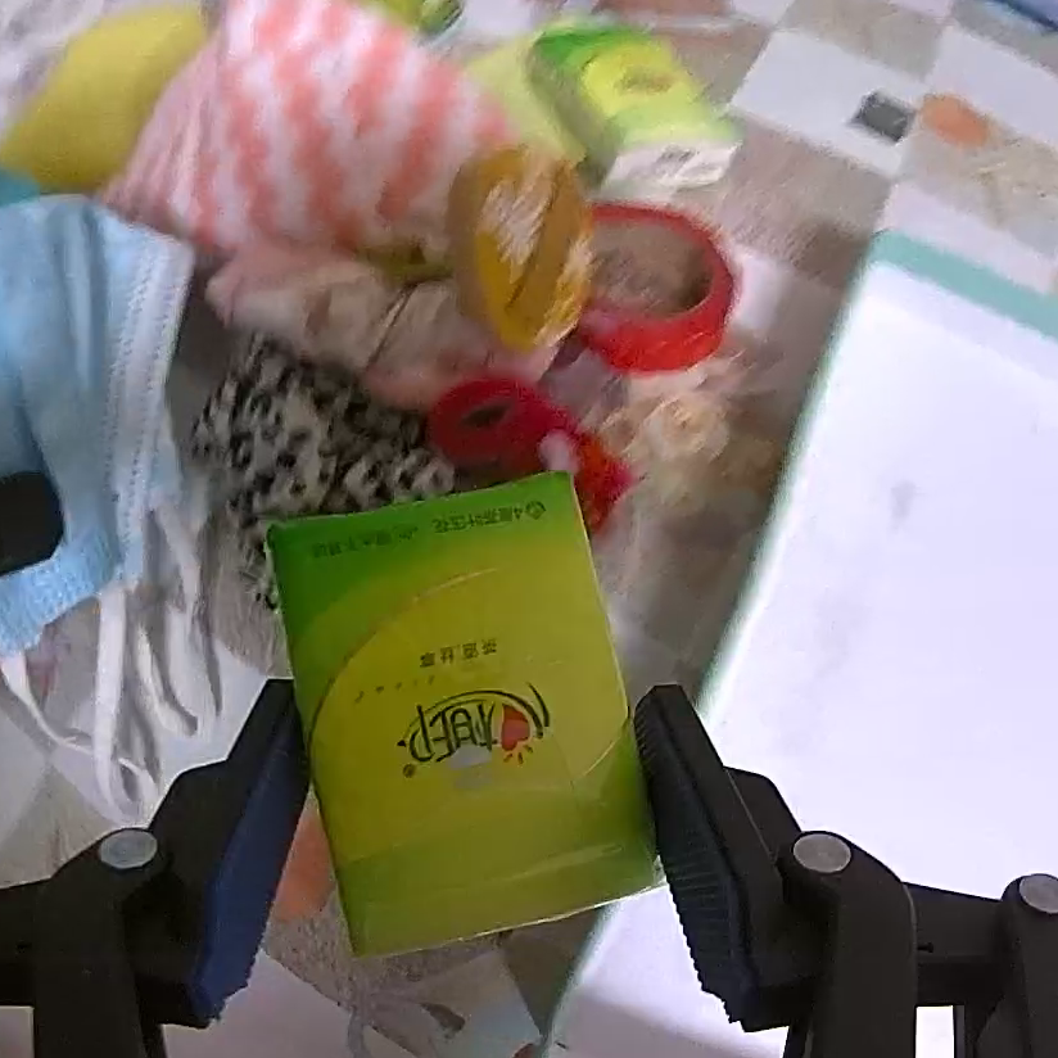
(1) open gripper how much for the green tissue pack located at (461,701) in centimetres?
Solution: 4.3
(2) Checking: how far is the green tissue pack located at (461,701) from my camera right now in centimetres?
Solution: 10.2
